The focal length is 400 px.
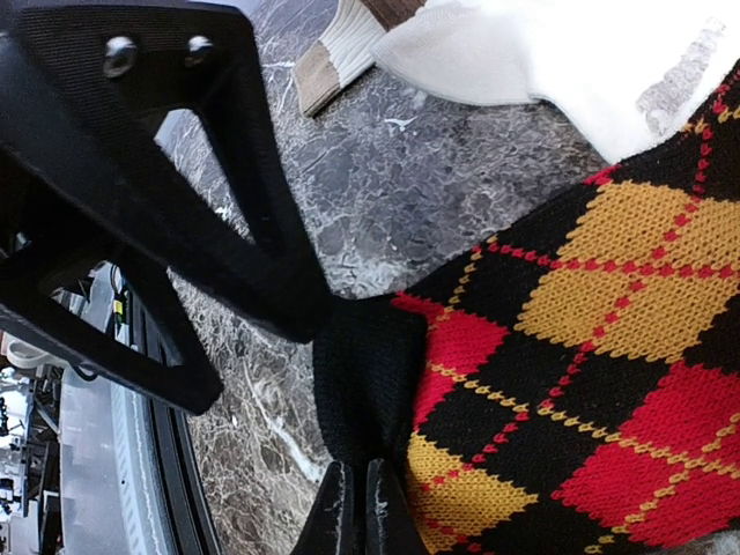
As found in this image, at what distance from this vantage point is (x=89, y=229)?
0.099 meters

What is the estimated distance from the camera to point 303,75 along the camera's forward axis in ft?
0.662

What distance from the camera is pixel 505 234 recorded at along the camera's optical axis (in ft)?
0.267

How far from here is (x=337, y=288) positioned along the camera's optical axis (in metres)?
0.133

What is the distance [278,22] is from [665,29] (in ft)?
1.040

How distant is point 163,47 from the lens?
0.210 ft

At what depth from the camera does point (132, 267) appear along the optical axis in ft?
0.366

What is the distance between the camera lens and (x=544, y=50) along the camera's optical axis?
94 millimetres

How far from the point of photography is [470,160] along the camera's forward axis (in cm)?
11.0

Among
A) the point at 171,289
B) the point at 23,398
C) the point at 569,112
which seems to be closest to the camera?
the point at 569,112

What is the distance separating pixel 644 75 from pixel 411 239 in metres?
0.082

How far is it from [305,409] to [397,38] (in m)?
0.137

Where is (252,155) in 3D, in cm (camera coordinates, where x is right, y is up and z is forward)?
(-2.3, 2.6, 7.9)

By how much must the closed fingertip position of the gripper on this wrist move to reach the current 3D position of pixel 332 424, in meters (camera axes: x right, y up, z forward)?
(-0.008, 0.013, 0.007)

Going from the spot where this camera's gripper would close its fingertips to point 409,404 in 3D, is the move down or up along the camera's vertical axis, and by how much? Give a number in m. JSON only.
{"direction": "up", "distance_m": 0.022}

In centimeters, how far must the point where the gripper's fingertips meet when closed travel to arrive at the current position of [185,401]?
5.1

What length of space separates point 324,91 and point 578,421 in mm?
175

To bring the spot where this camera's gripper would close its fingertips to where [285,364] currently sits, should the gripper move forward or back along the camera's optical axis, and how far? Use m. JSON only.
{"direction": "forward", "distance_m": 0.047}

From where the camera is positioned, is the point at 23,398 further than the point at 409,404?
Yes

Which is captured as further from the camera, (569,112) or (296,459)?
(296,459)

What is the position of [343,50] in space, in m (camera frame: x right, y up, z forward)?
(-0.008, 0.115, 0.178)

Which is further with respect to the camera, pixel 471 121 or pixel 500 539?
pixel 471 121

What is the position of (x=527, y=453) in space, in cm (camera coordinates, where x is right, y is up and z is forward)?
(3.3, -3.4, 6.7)

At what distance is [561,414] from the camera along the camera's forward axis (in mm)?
65

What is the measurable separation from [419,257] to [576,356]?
0.185 ft

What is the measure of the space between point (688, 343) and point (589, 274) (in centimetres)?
2.3

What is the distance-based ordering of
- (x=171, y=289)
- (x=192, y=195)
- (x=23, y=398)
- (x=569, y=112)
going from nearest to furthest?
1. (x=192, y=195)
2. (x=569, y=112)
3. (x=171, y=289)
4. (x=23, y=398)
